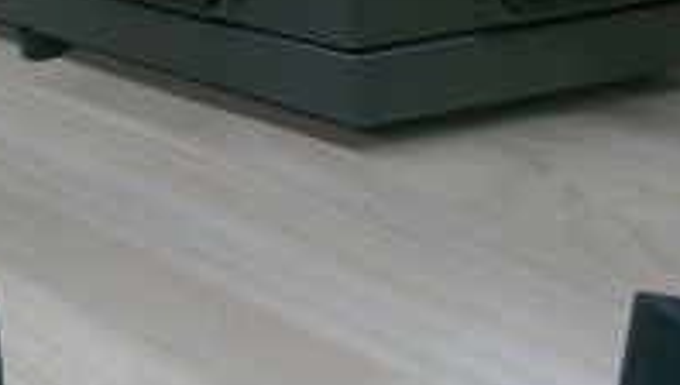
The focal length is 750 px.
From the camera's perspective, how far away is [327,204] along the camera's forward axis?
15.6cm

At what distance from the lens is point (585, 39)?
0.163 meters

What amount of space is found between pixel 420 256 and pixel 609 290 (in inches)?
1.30

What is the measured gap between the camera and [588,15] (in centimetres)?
16.1

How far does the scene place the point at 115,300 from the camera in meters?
0.135

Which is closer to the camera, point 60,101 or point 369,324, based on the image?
point 369,324

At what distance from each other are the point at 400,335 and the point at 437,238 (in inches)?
1.02

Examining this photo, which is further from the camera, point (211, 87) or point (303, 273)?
point (211, 87)

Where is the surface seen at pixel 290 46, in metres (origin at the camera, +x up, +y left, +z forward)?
(0.029, 0.011, 0.157)

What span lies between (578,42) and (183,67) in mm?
86

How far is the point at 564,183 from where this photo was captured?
0.160 m

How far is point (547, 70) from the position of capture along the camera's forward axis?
16.6 centimetres

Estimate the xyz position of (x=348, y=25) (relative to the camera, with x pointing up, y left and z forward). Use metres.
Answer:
(0.031, -0.001, 0.147)

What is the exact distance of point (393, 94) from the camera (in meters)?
0.158

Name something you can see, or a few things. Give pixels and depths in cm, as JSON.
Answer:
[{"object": "rack", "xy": [372, 32], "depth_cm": 14.8}]

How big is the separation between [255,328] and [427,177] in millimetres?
54

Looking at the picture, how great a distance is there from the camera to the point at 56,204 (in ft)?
0.518
